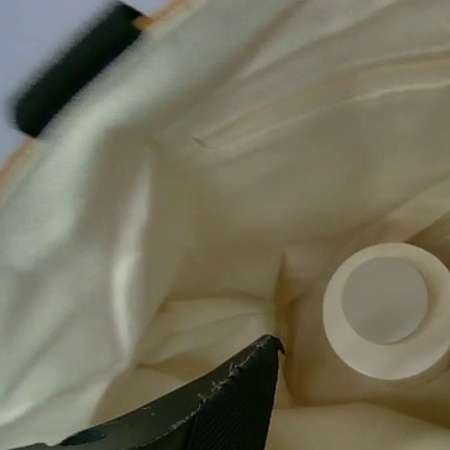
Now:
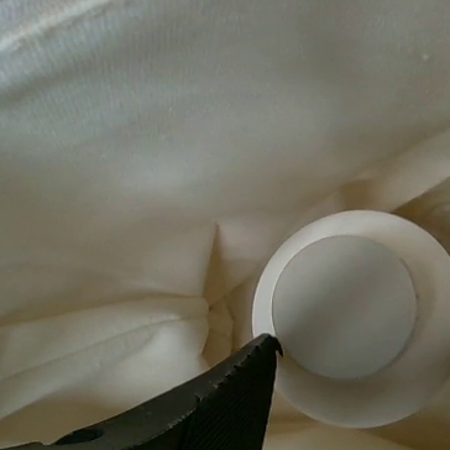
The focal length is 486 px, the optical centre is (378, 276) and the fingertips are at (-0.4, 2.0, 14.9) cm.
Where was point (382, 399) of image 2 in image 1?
[399, 373]
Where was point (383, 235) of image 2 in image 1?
[408, 257]
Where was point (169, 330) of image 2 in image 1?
[255, 319]
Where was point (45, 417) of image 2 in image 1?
[184, 365]
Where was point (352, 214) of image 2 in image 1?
[388, 245]
